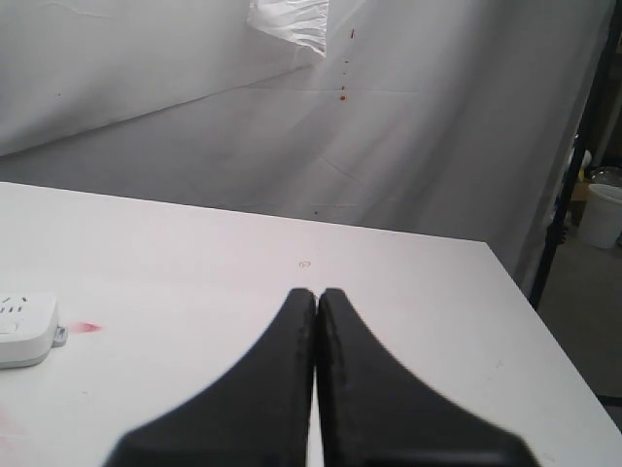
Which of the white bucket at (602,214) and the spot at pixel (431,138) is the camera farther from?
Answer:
white bucket at (602,214)
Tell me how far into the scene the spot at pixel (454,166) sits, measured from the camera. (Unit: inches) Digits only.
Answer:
41.0
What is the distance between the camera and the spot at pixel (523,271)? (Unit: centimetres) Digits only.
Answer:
114.3
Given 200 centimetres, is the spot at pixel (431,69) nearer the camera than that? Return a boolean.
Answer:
True
